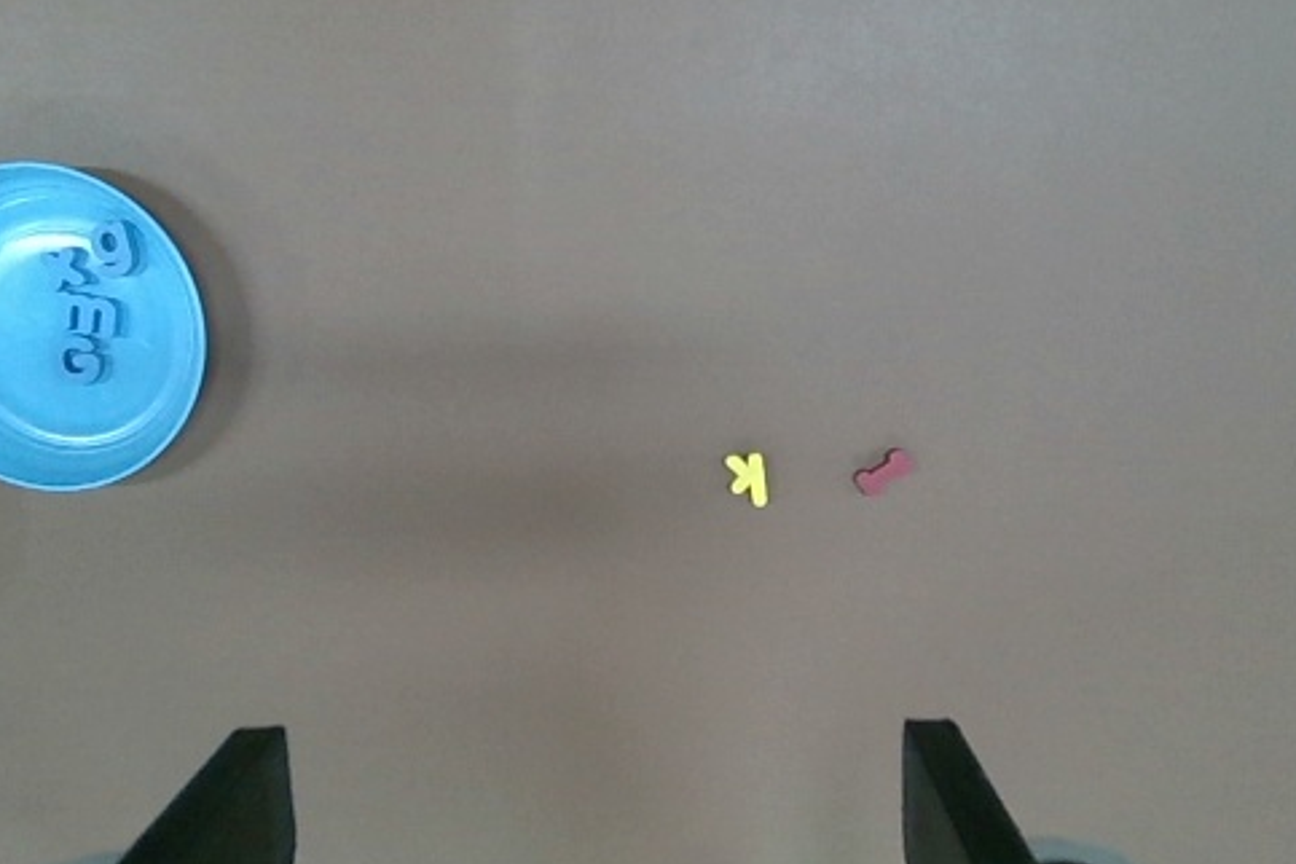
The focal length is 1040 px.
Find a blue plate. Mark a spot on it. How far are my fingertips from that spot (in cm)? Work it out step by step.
Where the fingertips would meet: at (598, 741), depth ≈ 16.4 cm
Blue plate: at (44, 320), depth ≈ 62.9 cm
Ahead = object depth - fingertip depth = 62.9 - 16.4 = 46.5 cm
Right of the fingertips ≈ -36.9 cm
Down from the fingertips ≈ -8.6 cm
Total distance = √(ahead² + right² + down²) = √(46.5² + (-36.9)² + (-8.6)²) = 60.0 cm
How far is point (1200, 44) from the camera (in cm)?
57.9
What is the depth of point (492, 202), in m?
0.614
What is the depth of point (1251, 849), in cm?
67.2
